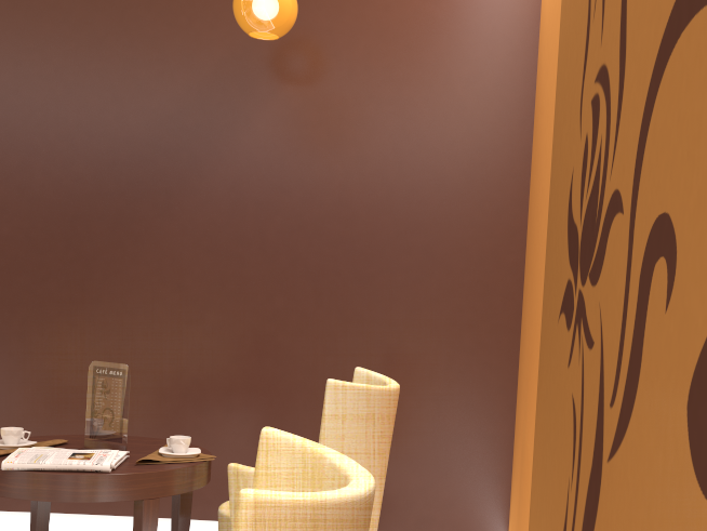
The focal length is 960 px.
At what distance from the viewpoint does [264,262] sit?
5.07 meters

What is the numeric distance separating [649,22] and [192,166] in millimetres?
3880

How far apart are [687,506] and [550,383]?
6.13ft

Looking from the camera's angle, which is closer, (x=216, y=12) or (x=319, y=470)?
(x=319, y=470)

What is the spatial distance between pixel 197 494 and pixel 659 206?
13.7ft

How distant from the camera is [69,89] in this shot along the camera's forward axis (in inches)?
202

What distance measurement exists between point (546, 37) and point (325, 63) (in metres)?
1.28

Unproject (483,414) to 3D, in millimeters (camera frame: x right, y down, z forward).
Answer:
(677, 775, 4921)

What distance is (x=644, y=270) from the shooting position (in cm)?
134

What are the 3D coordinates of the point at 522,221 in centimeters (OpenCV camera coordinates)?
(88, -23, 494)

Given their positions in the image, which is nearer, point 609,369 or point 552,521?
point 609,369

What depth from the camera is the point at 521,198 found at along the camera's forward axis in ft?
16.2

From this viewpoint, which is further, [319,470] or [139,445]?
[139,445]

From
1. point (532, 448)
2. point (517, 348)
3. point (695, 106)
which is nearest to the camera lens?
point (695, 106)

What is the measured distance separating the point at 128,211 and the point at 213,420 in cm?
117

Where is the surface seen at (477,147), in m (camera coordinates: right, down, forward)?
(0.64, -0.61, 4.98)

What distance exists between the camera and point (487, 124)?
16.3 feet

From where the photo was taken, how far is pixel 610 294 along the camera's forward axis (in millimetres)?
1675

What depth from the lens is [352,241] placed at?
16.5 feet

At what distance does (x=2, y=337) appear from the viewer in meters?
5.08

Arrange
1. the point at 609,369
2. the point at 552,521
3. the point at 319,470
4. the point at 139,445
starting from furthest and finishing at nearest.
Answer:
the point at 139,445 > the point at 552,521 > the point at 319,470 > the point at 609,369

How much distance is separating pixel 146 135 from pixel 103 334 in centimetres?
106

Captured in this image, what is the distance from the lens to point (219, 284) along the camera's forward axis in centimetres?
508
